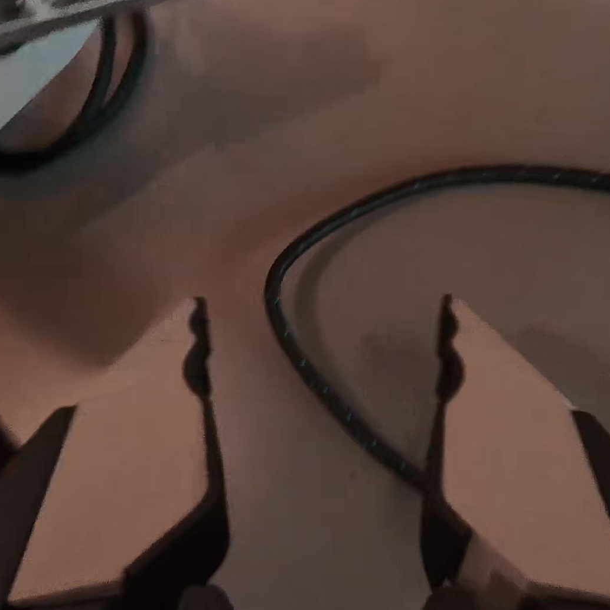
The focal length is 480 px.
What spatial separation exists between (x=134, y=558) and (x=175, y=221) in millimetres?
198

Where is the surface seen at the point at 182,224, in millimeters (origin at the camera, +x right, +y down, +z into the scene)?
(-59, -37, 240)

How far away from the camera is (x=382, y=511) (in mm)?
178

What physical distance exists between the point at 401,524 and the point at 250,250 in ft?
0.446

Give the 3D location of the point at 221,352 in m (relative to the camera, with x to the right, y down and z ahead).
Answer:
(-0.037, 0.023, 0.215)

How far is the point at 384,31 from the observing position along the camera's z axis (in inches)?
9.46

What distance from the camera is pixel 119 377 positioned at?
9.9cm

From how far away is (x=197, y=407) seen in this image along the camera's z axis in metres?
0.090

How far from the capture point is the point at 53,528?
6.7 centimetres

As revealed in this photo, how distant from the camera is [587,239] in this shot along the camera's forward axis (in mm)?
188

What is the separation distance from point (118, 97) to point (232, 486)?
21.0cm

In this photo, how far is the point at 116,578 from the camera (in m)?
0.060

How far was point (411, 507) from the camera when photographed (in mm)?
175

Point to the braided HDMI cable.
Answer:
[367, 206]
